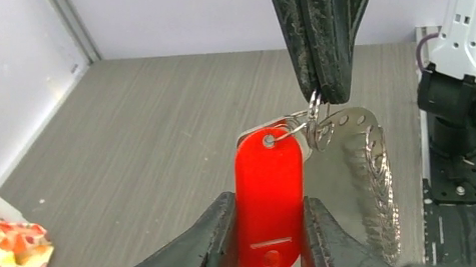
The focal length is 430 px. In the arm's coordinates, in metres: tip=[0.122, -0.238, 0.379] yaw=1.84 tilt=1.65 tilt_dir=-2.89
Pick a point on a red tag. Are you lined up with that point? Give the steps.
Red tag: pixel (270, 161)
Where the gripper would land if it went straight down: (267, 203)
Offset right in the picture ≈ 0.007 m
Offset up in the picture ≈ -0.002 m
Picture right, in the arm's axes = (cos(yaw), sin(yaw)) = (cos(1.84), sin(1.84)) = (-0.266, 0.964)
Picture up, in the arm's axes = (-sin(yaw), cos(yaw)) = (-0.964, -0.266)
Move = offset right · picture right + offset up · picture up = 0.007 · (-0.266, 0.964) + (-0.002) · (-0.964, -0.266) = (0.000, 0.007) m
Goal = tip + move = (0.122, -0.238) + (0.000, 0.007) = (0.122, -0.231) m
Distance to move = √(0.000² + 0.007²) = 0.007 m
Lined up (within 0.02 m)? 0.007 < 0.02, so yes
